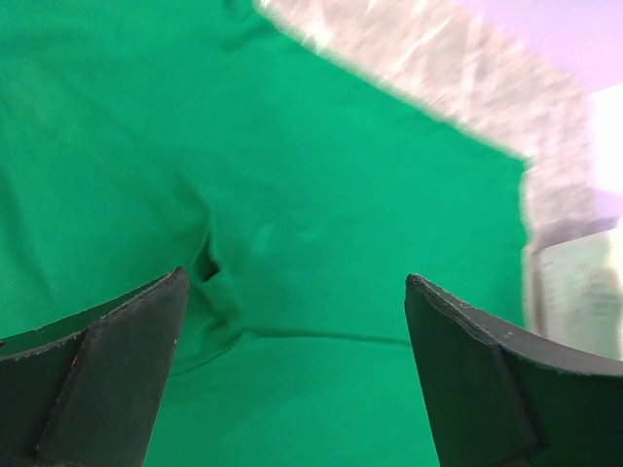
1. Along the optical axis, what's the offset from point (19, 387) to point (613, 277)?
Roughly 321 mm
2. Distance from camera: which is greater, point (262, 63) or point (531, 19)?
Point (531, 19)
3. what is distance of point (78, 445) to the camera
Roughly 81 mm
4. From the camera's point of view, is point (402, 386) more than 500 mm away? Yes or no?
No
